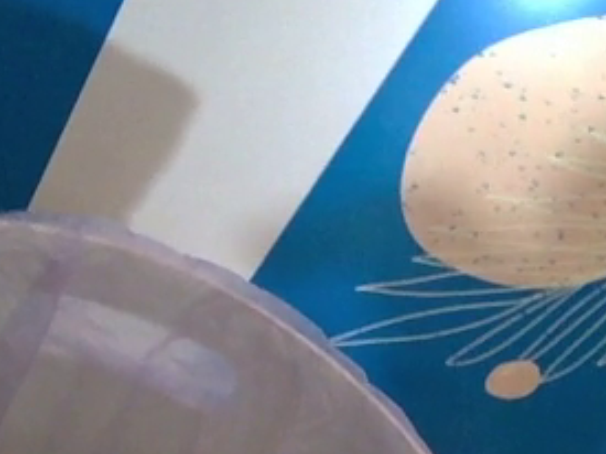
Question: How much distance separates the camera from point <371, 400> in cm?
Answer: 31.2 cm

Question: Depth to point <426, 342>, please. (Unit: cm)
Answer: 52.2 cm

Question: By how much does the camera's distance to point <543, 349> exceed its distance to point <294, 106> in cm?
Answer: 10.6 cm

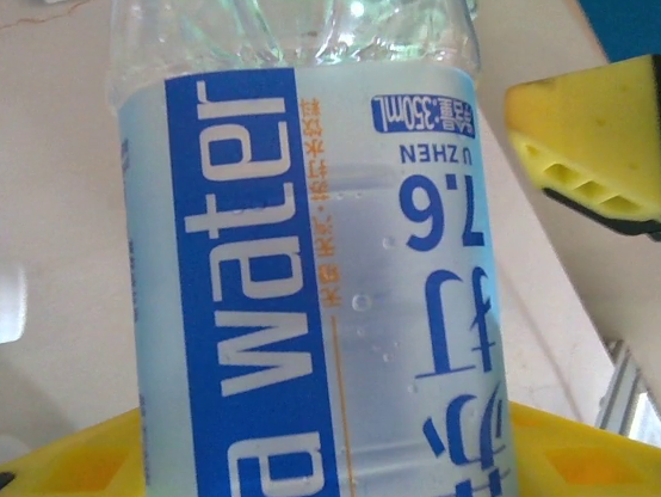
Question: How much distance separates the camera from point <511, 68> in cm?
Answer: 57.9 cm

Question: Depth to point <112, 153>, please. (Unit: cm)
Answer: 24.7 cm

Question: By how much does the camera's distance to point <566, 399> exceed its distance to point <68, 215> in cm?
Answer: 23.9 cm

